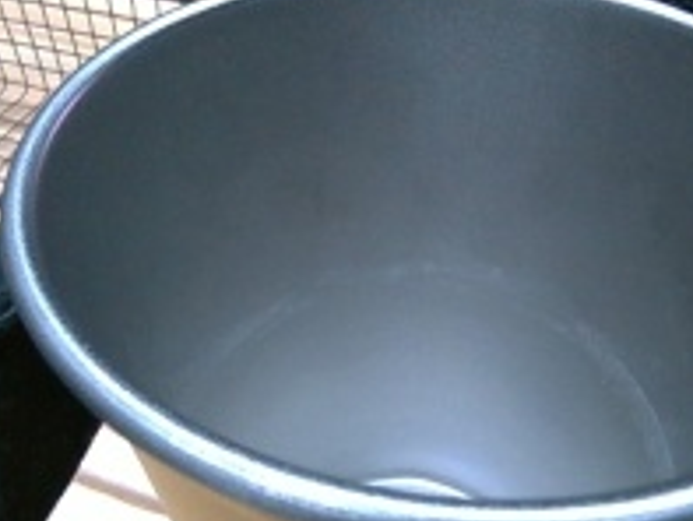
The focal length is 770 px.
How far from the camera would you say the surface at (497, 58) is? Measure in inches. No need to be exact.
4 in

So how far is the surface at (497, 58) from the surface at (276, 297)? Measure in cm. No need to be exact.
5 cm

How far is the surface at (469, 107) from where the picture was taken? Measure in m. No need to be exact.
0.11 m

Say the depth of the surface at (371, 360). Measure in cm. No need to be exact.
14 cm

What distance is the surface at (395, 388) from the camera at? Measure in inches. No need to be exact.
5 in

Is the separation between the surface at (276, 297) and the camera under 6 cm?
no

